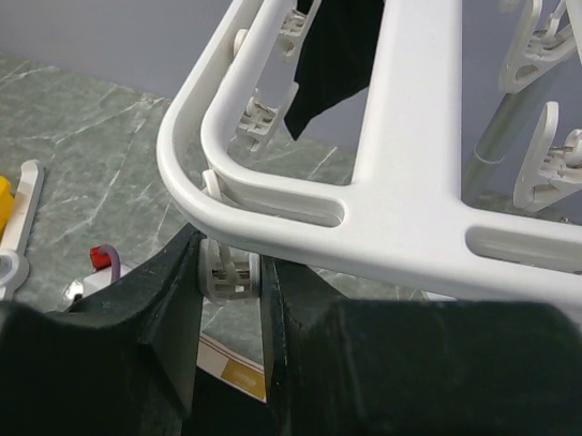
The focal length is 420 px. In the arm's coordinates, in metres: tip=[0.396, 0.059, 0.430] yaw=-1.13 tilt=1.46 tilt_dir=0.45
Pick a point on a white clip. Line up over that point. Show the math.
White clip: pixel (550, 178)
Spot straight below the gripper: (231, 228)
Gap right in the image ~ 0.123 m
Gap up in the image ~ 0.024 m
Image right, in the arm's axes = (cos(yaw), sin(yaw)) = (cos(-1.13), sin(-1.13)) = (0.427, -0.904)
Image up, in the arm's axes = (-sin(yaw), cos(yaw)) = (0.904, 0.427)
Move = gap right * image right + gap up * image up = 0.123 * (0.427, -0.904) + 0.024 * (0.904, 0.427) = (0.074, -0.101) m
Target = tip + move = (0.396, 0.059) + (0.074, -0.101) = (0.470, -0.042) m
Distance to move = sqrt(0.074**2 + (-0.101)**2) = 0.125 m
Already lined up (within 0.02 m)? 0.125 >= 0.02, so no
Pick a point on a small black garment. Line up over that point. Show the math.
Small black garment: pixel (352, 28)
Spot straight below the gripper: (231, 228)
Gap right in the image ~ 0.066 m
Gap up in the image ~ 0.157 m
Image right, in the arm's axes = (cos(yaw), sin(yaw)) = (cos(-1.13), sin(-1.13)) = (0.427, -0.904)
Image up, in the arm's axes = (-sin(yaw), cos(yaw)) = (0.904, 0.427)
Move = gap right * image right + gap up * image up = 0.066 * (0.427, -0.904) + 0.157 * (0.904, 0.427) = (0.170, 0.007) m
Target = tip + move = (0.396, 0.059) + (0.170, 0.007) = (0.566, 0.066) m
Distance to move = sqrt(0.170**2 + 0.007**2) = 0.170 m
Already lined up (within 0.02 m)? 0.170 >= 0.02, so no
